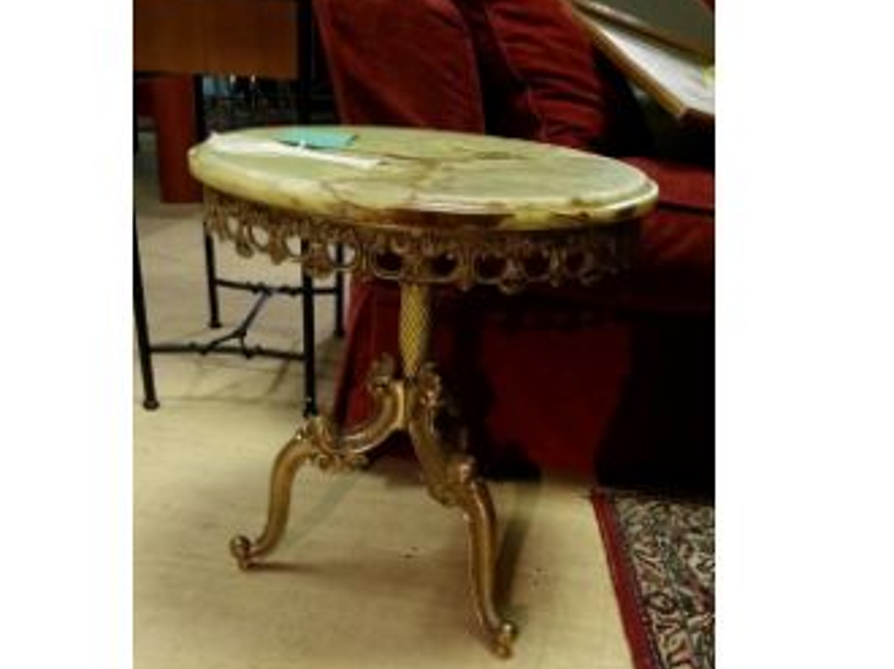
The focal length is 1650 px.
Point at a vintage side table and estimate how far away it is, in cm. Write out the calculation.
Location: (418, 247)
Edges: (418, 134), (499, 654)
Apparent span = sqrt((499 - 418)^2 + (654 - 134)^2) = 526 px
True span: about 51.8 cm
Depth = focal length * true span / apparent span = 1650 * 51.8 / 526 = 162.5 cm
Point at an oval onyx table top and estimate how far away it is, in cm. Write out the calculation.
Location: (421, 177)
Edges: (188, 161), (654, 193)
Apparent span = sqrt((654 - 188)^2 + (193 - 161)^2) = 467 px
True span: about 46.2 cm
Depth = focal length * true span / apparent span = 1650 * 46.2 / 467 = 163.2 cm
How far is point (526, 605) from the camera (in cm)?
194.5
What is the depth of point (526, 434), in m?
2.234
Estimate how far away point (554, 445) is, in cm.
223.3
